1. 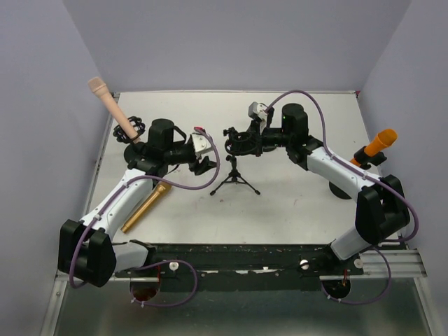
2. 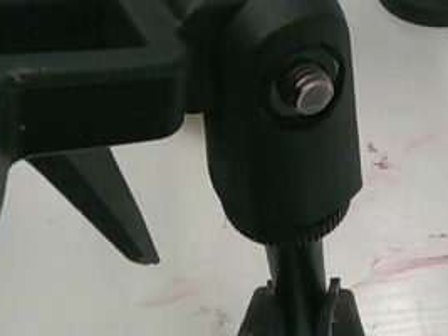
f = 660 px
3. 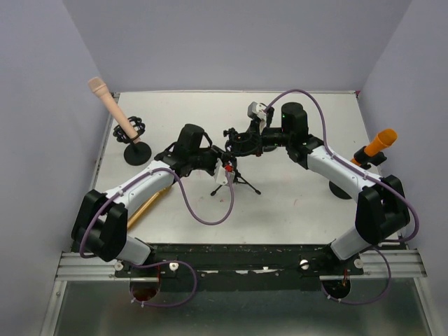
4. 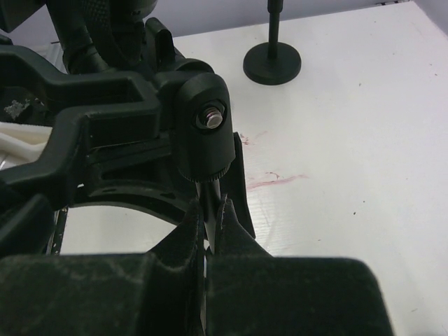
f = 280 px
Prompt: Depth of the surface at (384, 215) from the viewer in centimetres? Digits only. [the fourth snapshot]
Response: 36.5

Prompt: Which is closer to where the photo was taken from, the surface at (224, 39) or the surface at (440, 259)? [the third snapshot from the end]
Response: surface at (224, 39)

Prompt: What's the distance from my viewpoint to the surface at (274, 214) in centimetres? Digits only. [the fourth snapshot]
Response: 38.0

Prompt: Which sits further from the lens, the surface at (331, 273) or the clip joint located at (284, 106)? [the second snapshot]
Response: surface at (331, 273)

